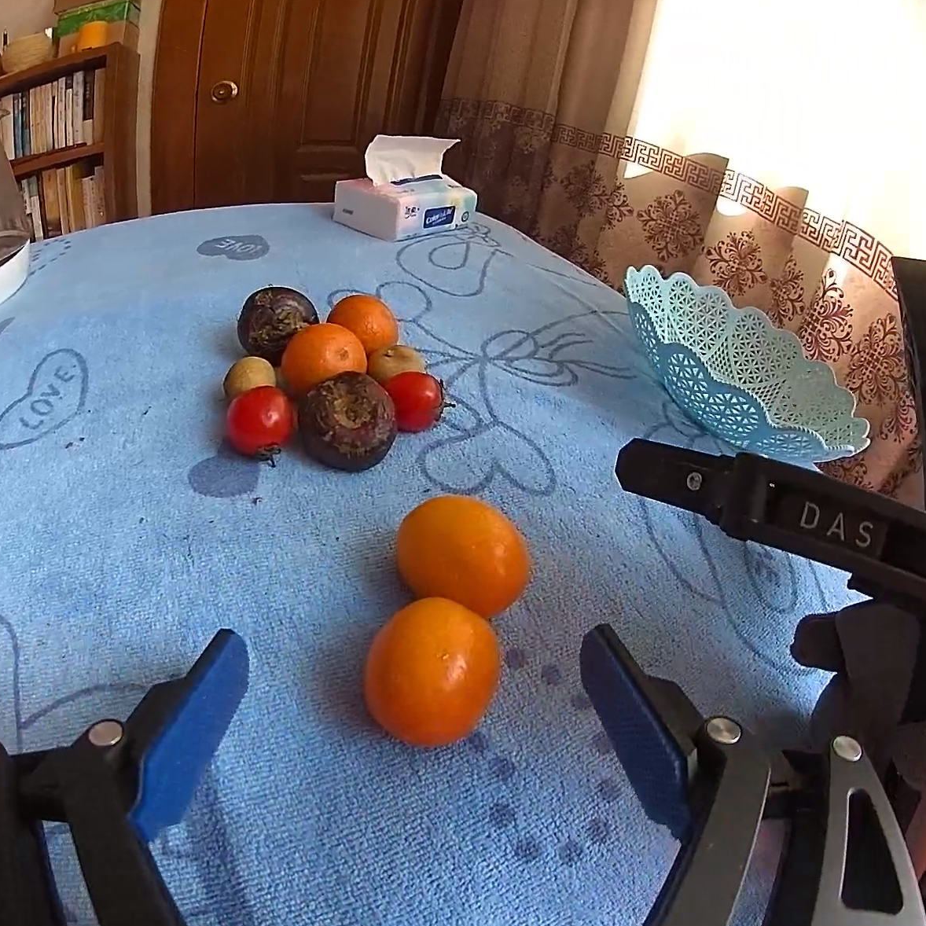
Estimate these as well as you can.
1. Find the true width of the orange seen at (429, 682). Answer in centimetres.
3.4 cm.
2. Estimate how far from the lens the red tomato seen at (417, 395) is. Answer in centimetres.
20.8 cm.
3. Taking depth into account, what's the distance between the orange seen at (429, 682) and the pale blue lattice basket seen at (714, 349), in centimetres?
38.8 cm.
